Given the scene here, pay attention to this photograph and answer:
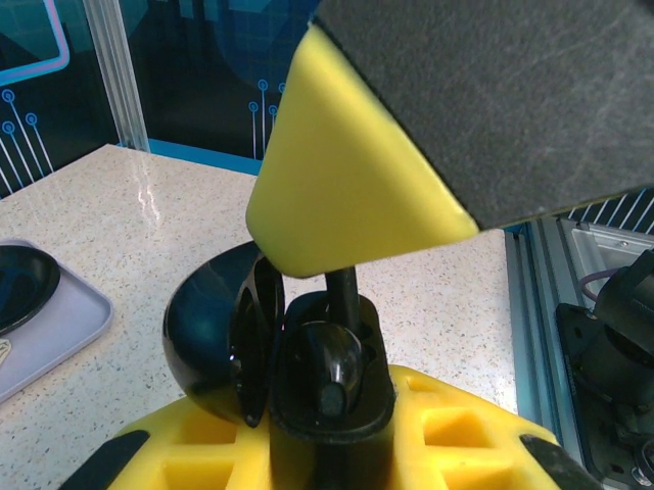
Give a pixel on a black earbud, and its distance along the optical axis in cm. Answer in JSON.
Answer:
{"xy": [342, 290], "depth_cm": 7.5}

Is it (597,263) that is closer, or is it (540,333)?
(540,333)

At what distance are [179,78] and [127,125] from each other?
0.470 ft

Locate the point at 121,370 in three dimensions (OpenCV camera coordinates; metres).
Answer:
(-0.189, 0.115, 0.362)

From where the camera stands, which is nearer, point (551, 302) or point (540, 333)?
point (540, 333)

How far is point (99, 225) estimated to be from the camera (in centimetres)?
53.2

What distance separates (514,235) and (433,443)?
603mm

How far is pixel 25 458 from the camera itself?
0.298 meters

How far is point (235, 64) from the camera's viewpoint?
0.641 m

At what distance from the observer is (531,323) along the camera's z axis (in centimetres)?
45.0

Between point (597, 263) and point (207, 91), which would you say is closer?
point (597, 263)

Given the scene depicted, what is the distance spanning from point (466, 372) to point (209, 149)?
0.596 metres

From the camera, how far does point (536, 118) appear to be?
0.045 m

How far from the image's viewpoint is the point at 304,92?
54 mm

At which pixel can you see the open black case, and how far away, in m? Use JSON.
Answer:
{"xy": [220, 337], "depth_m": 0.055}

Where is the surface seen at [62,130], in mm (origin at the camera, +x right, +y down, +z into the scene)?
(-427, -185, 637)

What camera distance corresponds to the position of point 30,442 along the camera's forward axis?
0.307 meters

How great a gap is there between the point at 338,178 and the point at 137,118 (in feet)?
2.634

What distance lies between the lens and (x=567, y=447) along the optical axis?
0.333 meters
